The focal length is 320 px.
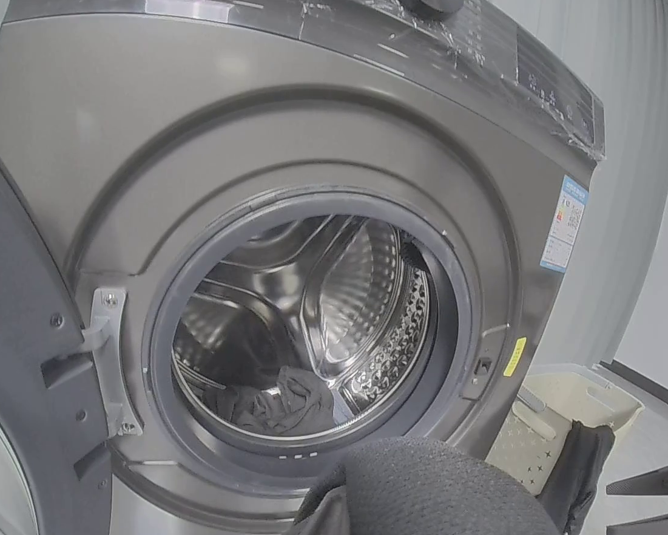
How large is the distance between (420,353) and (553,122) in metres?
0.314

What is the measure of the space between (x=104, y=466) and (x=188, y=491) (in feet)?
0.414

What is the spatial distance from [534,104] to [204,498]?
0.524m

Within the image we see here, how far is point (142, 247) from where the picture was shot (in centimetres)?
20.7

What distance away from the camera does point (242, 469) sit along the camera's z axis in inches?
10.80

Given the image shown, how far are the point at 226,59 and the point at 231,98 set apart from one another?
2.6cm

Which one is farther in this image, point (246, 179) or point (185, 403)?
point (185, 403)

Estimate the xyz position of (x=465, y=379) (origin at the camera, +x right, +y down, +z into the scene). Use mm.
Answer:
(158, 131, 341)

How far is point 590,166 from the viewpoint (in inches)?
12.44

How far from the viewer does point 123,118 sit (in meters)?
0.175

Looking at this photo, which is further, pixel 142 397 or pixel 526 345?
pixel 526 345

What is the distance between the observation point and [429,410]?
33.4 cm

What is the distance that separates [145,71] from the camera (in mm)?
172

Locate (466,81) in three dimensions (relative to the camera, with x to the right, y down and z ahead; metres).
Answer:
(0.106, -0.160, 0.236)

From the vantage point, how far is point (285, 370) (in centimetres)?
53.7

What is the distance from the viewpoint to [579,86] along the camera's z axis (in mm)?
287

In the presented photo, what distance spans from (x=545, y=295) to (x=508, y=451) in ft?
1.473

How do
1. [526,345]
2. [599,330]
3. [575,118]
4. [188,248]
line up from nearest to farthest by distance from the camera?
1. [188,248]
2. [575,118]
3. [526,345]
4. [599,330]

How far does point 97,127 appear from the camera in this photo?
0.171 metres

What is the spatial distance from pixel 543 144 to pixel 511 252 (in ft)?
0.397

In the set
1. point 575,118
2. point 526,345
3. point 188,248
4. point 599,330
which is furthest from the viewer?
point 599,330

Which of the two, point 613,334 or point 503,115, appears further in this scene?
point 613,334

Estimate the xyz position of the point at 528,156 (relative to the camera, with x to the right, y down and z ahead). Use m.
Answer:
(0.190, -0.117, 0.279)
